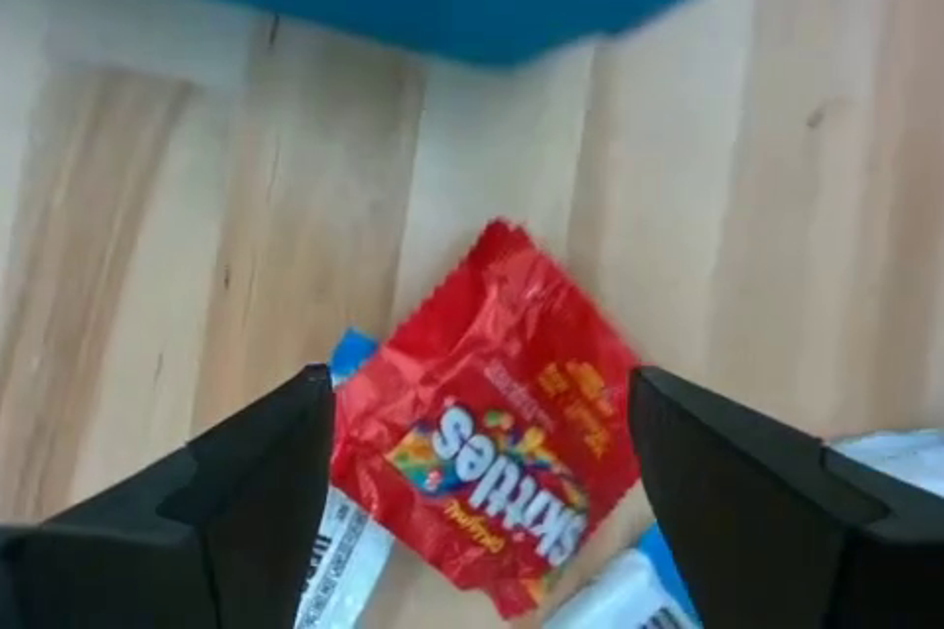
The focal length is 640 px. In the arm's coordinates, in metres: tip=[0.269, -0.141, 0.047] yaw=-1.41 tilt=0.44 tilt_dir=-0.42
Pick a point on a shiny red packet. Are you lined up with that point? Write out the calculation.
Shiny red packet: pixel (492, 421)
Going straight down, the gripper lands at: (435, 369)
Gap right in the picture ≈ 0.014 m
Gap up in the picture ≈ -0.013 m
Picture right, in the arm's axes = (cos(yaw), sin(yaw)) = (cos(-1.41), sin(-1.41)) = (0.160, -0.987)
Picture up, in the arm's axes = (-sin(yaw), cos(yaw)) = (0.987, 0.160)
Move = gap right · picture right + gap up · picture up = 0.014 · (0.160, -0.987) + (-0.013) · (0.987, 0.160) = (-0.011, -0.016) m
New position = tip + move = (0.269, -0.141) + (-0.011, -0.016) = (0.258, -0.157) m
Distance to move = √((-0.011)² + (-0.016)²) = 0.019 m
Lined up (within 0.02 m)? 0.019 < 0.02, so yes
